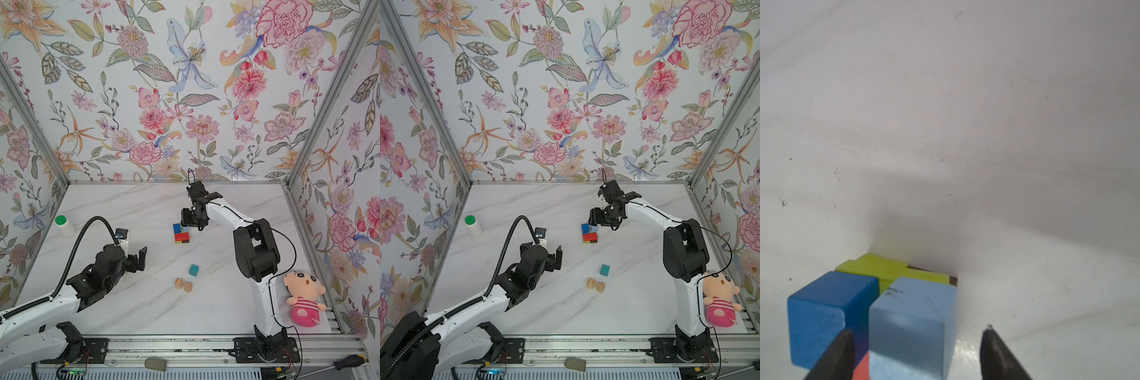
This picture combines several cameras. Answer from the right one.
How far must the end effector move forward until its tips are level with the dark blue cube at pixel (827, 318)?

0.012 metres

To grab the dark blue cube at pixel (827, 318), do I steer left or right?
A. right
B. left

B

